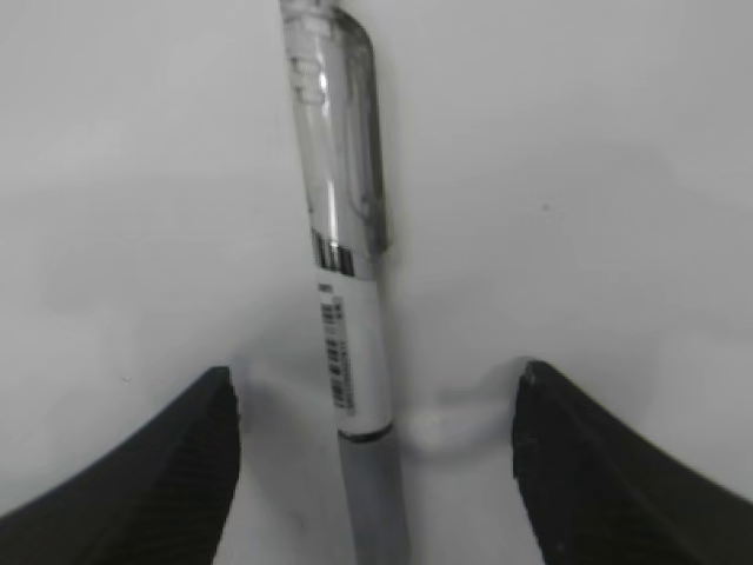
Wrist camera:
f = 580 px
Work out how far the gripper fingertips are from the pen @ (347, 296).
2.2 cm.
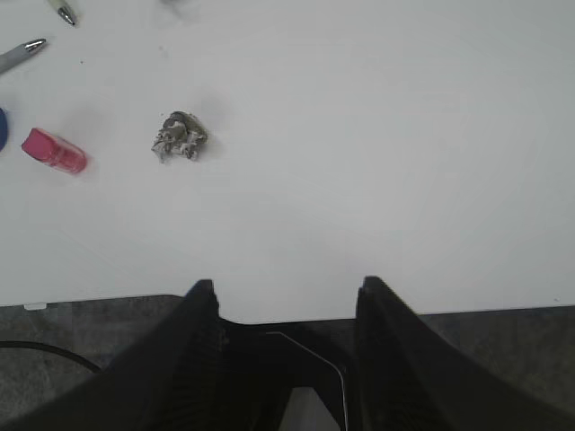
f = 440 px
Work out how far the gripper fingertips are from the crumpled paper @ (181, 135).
21.5 cm.
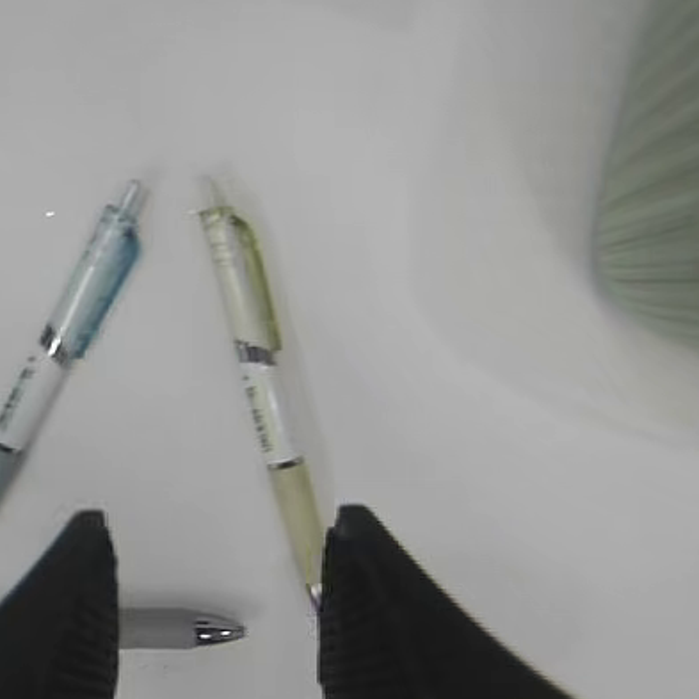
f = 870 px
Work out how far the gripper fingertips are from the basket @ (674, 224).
14.8 cm.
